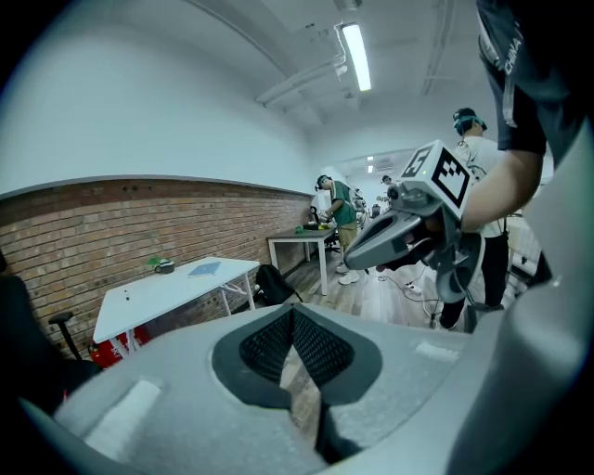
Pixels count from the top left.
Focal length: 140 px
> Work out how far the surface at [361, 152] is from the surface at [217, 116].
[A] 2.80 m
[B] 4.10 m
[C] 5.99 m
[D] 8.75 m
[A] 2.80 m
> Work out how far the surface at [410, 301] is from the surface at [261, 279].
[A] 1.73 m
[B] 2.45 m
[A] 1.73 m
> Work out how far the surface at [365, 178] is from the surface at [233, 251].
[A] 5.43 m
[B] 3.65 m
[B] 3.65 m
